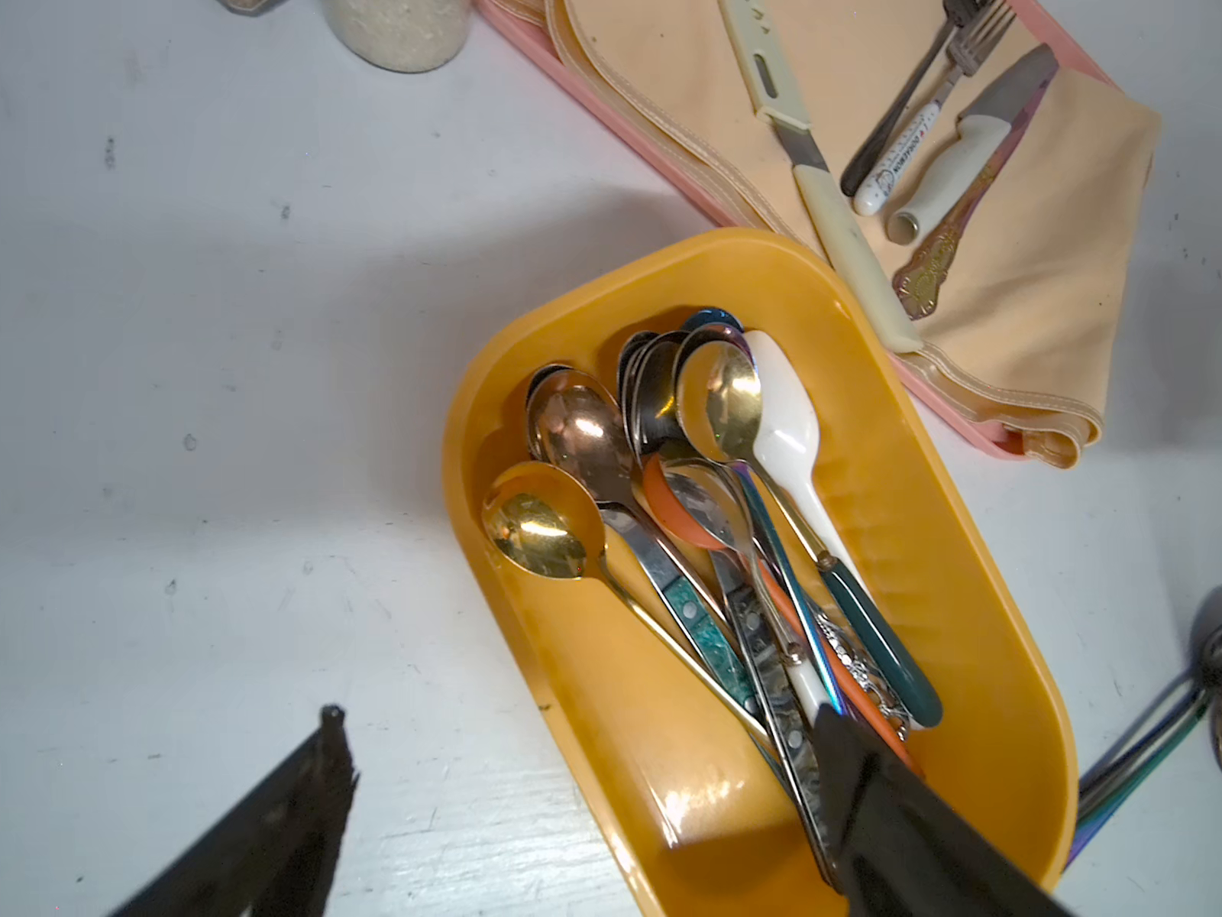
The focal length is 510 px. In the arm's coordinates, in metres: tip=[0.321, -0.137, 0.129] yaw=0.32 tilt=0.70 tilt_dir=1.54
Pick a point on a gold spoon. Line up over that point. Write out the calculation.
Gold spoon: pixel (538, 513)
Going straight down, the gripper lands at: (533, 674)
Offset right in the picture ≈ 0.008 m
Offset up in the picture ≈ 0.045 m
Picture right, in the arm's axes = (cos(yaw), sin(yaw)) = (cos(0.32), sin(0.32)) = (0.949, 0.315)
Picture up, in the arm's axes = (-sin(yaw), cos(yaw)) = (-0.315, 0.949)
Move = offset right × picture right + offset up × picture up = 0.008 × (0.949, 0.315) + 0.045 × (-0.315, 0.949) = (-0.007, 0.045) m
Target = tip + move = (0.321, -0.137) + (-0.007, 0.045) = (0.314, -0.092) m
Length of the move = √((-0.007)² + 0.045²) = 0.046 m
Lined up already (within 0.02 m)? 0.046 ≥ 0.02, so no
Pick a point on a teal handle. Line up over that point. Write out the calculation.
Teal handle: pixel (890, 654)
Going straight down, the gripper lands at: (533, 674)
Offset right in the picture ≈ 0.163 m
Offset up in the picture ≈ -0.011 m (as if seen from straight overhead; perspective puts the point's pixel above the landing spot)
Picture right, in the arm's axes = (cos(yaw), sin(yaw)) = (cos(0.32), sin(0.32)) = (0.949, 0.315)
Picture up, in the arm's axes = (-sin(yaw), cos(yaw)) = (-0.315, 0.949)
Move = offset right × picture right + offset up × picture up = 0.163 × (0.949, 0.315) + (-0.011) × (-0.315, 0.949) = (0.158, 0.041) m
Target = tip + move = (0.321, -0.137) + (0.158, 0.041) = (0.479, -0.096) m
Length of the move = √(0.158² + 0.041²) = 0.163 m
Lined up already (within 0.02 m)? 0.163 ≥ 0.02, so no
